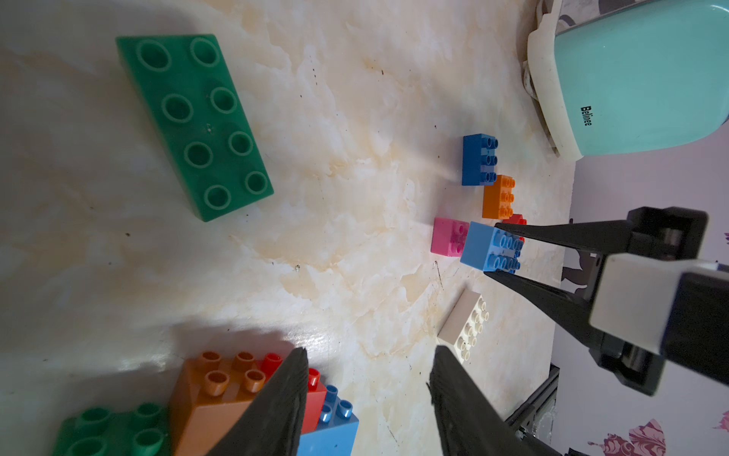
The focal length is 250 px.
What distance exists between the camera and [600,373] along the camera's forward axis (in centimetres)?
58.5

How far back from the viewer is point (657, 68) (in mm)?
290

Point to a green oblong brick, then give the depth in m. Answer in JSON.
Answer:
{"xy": [193, 126], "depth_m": 0.095}

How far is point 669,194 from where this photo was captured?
1.764ft

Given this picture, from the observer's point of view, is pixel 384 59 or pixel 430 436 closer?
pixel 384 59

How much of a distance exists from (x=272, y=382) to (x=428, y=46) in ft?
0.781

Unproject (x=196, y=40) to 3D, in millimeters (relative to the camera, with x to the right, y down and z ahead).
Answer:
(-61, -60, 91)

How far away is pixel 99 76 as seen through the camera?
0.300ft

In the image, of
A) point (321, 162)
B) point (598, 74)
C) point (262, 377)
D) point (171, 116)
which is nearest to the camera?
point (171, 116)

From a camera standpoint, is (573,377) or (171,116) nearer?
(171,116)

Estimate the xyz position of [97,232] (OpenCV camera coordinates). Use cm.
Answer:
(-10.0, 0.5, 9.4)

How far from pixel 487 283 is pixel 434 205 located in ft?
0.517

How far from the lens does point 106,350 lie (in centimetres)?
9.9

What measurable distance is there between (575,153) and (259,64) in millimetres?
534

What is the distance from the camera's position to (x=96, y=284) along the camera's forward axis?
95 millimetres

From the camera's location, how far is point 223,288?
12.4cm

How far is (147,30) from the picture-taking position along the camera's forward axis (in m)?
0.099

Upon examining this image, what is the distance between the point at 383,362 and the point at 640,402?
2.302 feet
